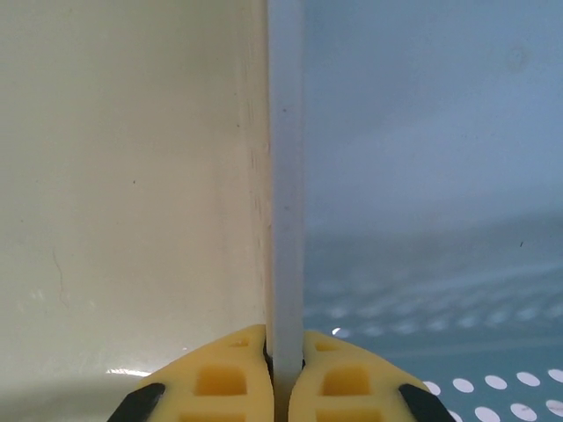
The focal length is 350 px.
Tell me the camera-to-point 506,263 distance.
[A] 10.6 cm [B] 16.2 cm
B
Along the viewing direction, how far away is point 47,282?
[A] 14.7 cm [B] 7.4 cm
A
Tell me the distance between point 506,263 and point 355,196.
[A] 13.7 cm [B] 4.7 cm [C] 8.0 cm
C
